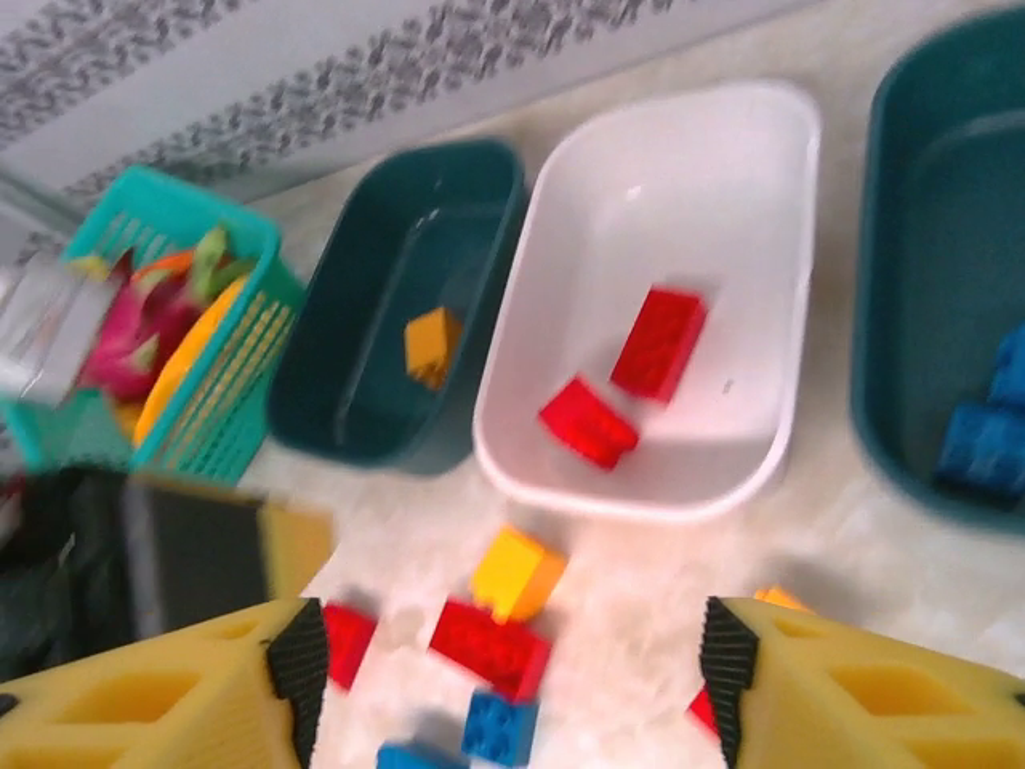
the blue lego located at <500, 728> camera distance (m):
0.32
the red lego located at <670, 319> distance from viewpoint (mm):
357
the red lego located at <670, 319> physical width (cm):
4
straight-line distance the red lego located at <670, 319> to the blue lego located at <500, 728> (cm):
24
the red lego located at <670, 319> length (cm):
6
